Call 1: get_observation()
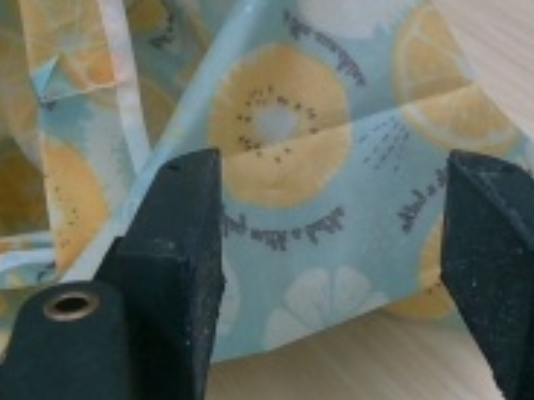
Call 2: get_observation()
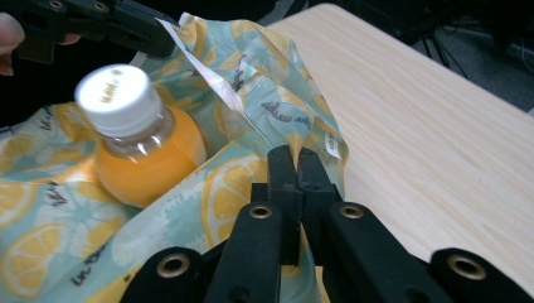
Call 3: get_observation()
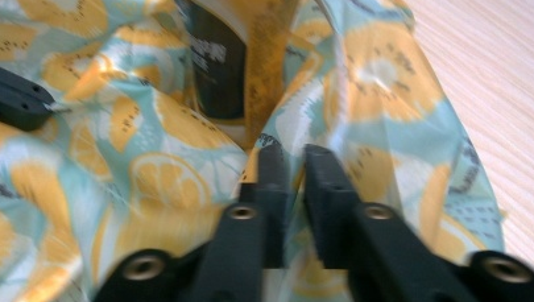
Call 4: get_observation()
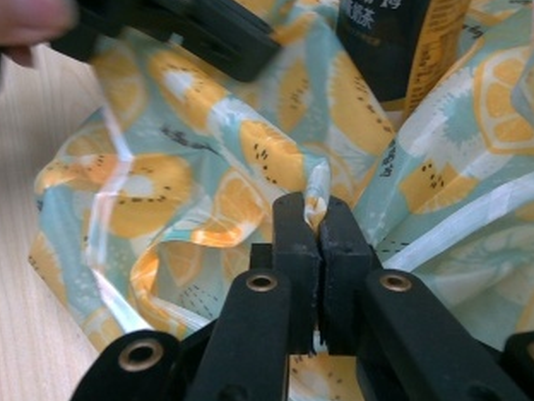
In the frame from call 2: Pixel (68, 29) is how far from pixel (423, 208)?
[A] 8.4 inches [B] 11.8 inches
[B]
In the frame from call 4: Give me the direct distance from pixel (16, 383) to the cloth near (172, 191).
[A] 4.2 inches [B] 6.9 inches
[A]
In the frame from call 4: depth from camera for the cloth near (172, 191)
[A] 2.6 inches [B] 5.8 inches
[B]
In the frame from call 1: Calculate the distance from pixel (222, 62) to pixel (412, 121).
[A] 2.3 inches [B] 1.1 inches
[A]
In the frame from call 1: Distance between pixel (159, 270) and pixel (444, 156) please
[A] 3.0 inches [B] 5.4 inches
[B]
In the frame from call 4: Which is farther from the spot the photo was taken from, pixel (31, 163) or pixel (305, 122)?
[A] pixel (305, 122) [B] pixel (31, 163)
[B]
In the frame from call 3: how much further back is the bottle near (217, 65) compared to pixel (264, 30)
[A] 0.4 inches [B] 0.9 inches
[B]
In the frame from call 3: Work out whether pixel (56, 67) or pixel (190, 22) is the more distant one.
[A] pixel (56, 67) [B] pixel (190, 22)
[A]
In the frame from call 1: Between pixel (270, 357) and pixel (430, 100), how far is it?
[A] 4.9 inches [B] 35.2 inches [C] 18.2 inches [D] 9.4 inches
[A]
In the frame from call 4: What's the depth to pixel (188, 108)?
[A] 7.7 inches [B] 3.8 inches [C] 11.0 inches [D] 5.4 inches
[D]
